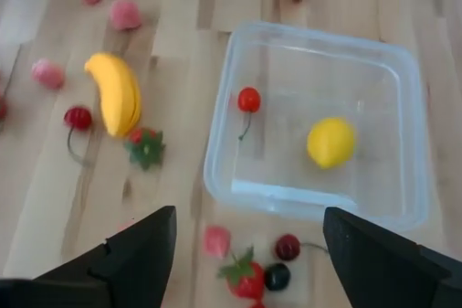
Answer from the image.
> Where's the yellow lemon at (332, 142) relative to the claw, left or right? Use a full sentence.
For alignment with the yellow lemon at (332, 142), the direction of travel is right.
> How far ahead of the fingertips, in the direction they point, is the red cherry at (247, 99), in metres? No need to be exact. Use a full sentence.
Only counting the approach direction, the red cherry at (247, 99) is forward of the fingertip plane by 0.20 m.
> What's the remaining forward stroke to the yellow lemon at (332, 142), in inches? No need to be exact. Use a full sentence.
The remaining forward travel before the fingers are even with the yellow lemon at (332, 142) is 6 in.
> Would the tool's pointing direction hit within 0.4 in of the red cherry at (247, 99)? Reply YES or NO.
NO
